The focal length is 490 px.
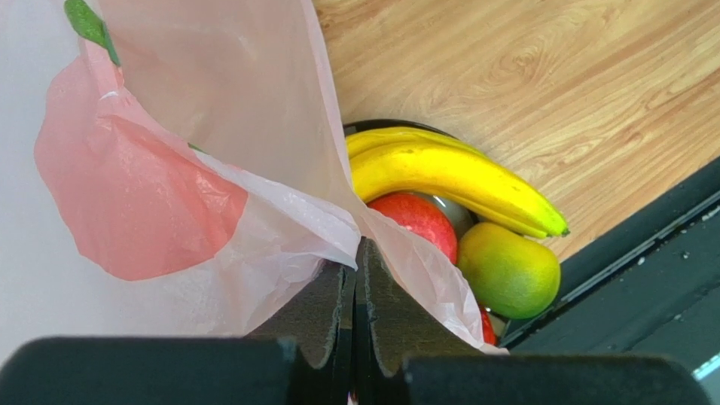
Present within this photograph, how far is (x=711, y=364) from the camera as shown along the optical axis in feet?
1.467

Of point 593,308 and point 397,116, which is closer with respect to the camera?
point 397,116

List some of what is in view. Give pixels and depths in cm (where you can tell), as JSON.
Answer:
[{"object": "bag", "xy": [96, 141]}, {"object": "green mango", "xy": [509, 271], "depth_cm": 32.1}, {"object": "red apple", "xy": [419, 226]}]

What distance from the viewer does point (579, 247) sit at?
1.391 feet

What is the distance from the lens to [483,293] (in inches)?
13.04

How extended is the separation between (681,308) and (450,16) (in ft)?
1.083

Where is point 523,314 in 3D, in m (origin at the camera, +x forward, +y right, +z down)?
(0.332, 0.111, 0.075)

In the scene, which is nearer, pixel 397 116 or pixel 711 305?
pixel 397 116

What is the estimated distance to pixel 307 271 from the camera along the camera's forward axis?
0.139 meters

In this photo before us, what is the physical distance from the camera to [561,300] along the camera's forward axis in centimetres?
43.1

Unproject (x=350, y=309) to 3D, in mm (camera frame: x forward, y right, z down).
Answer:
(96, -2, 21)

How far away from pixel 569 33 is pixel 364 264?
0.367m

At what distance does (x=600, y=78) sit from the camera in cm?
41.2

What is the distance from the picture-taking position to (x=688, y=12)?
41.8 cm

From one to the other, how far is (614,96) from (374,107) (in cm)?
20.9

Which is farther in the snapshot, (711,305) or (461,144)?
(711,305)

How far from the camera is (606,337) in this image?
1.416 feet

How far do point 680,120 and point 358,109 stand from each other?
28.6 centimetres
